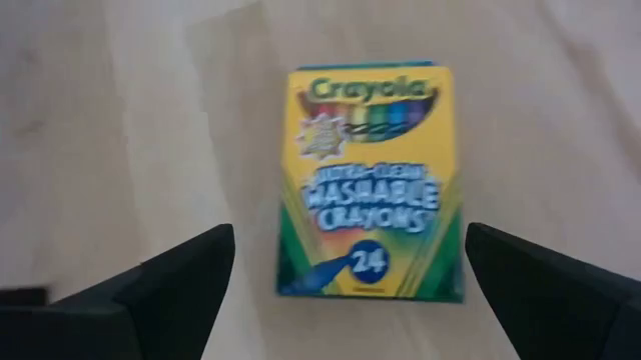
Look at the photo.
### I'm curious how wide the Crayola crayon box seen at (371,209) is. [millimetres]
69 mm

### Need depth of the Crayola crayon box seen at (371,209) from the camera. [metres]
0.126 m

